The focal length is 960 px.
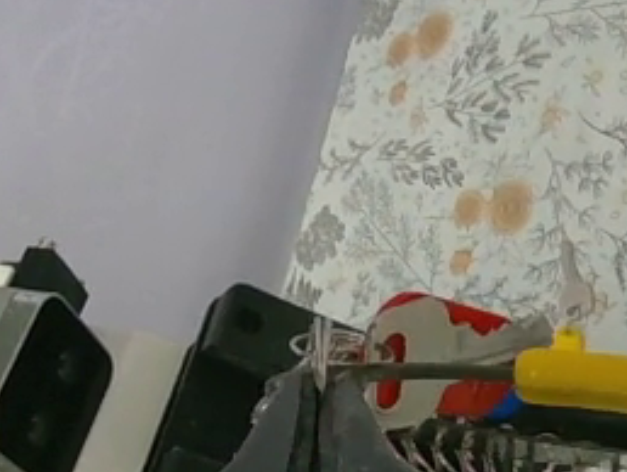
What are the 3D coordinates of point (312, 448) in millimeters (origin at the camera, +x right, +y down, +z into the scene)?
(0, 25, 112)

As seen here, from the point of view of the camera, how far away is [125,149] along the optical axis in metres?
0.832

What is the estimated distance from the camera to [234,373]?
0.256 m

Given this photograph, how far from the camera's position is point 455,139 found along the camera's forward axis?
715mm

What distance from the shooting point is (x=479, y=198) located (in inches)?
26.86

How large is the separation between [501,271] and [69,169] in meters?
0.378

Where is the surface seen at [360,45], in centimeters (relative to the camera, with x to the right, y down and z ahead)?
(4.2, -16.7, 84.5)

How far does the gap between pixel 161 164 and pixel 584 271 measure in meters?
0.408

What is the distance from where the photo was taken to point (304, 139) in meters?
0.928

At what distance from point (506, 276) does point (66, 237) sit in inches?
15.06

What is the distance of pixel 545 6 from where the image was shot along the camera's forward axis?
2.198ft

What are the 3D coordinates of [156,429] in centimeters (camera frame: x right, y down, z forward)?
(-4.3, 5.3, 25.9)

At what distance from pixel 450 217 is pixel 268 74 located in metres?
0.277

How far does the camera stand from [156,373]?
0.874 ft

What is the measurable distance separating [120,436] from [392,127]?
0.556m

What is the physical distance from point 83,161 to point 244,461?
0.736 metres

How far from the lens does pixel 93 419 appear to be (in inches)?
9.95

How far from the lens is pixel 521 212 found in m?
0.646
